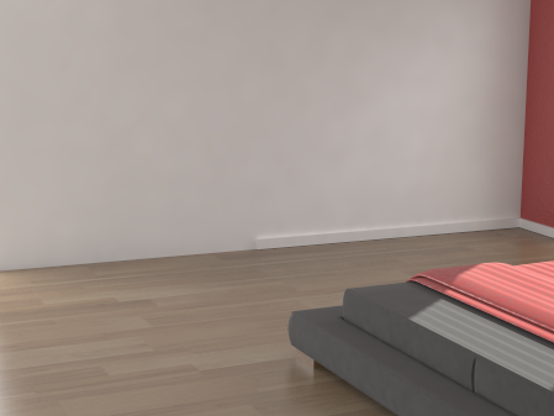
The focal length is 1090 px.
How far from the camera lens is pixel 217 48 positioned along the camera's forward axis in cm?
613

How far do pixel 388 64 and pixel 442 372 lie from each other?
10.5 feet

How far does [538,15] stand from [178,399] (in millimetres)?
3987

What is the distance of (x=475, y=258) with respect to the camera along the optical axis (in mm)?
6273

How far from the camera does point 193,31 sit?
6.05m

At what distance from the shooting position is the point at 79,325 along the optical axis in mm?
4925

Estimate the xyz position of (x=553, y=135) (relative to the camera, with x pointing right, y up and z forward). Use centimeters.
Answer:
(176, 46, 682)

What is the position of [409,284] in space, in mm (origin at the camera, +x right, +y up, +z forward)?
(534, -309, 4422)

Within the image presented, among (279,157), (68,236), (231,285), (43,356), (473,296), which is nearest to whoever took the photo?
(473,296)

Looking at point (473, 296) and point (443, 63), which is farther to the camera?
point (443, 63)

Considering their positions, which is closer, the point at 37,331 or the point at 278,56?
the point at 37,331

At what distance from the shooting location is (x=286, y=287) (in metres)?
5.60

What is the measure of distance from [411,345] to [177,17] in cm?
279

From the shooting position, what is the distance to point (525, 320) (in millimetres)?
3850

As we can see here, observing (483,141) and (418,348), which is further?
(483,141)

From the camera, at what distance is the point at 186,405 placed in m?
3.97

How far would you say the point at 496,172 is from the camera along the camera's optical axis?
7059 mm

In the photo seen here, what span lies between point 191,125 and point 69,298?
128 cm

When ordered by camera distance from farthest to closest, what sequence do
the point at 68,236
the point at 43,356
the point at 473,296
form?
1. the point at 68,236
2. the point at 43,356
3. the point at 473,296

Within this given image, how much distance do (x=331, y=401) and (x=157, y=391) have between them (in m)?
0.64

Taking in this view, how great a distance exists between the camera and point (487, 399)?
3489 millimetres

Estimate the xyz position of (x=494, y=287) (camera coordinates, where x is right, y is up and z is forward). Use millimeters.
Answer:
(834, -305, 4177)

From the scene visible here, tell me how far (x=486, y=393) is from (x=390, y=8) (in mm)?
3533
